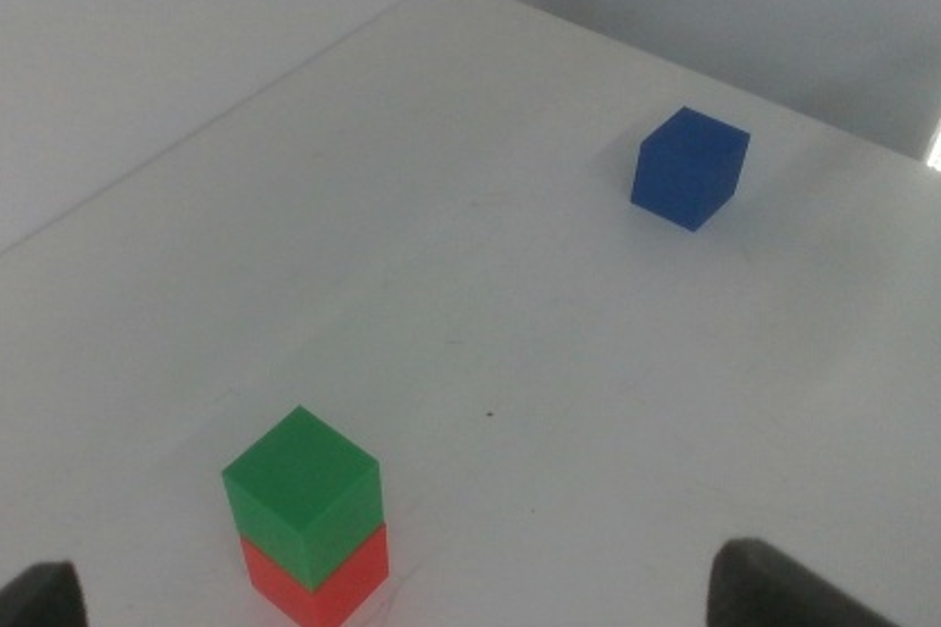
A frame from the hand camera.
<question>To slide the green cube at (306, 491) toward the blue cube at (695, 149), which way should I push it, right or left, from the camera's view?</question>
<answer>right</answer>
<question>Sliding a ruler held flat across the picture from its bottom edge upward, which of the blue cube at (695, 149) or the green cube at (306, 491) does the ruler reach first?</question>
<answer>the green cube</answer>
<question>Would it be a mistake to say the green cube at (306, 491) is farther from the camera than the blue cube at (695, 149)?</question>
<answer>yes</answer>
<question>If the two were slid sideways, each keeping its distance from the camera, until they overlapped in the picture, which of the green cube at (306, 491) or the blue cube at (695, 149) would be on top?</question>
<answer>the green cube</answer>
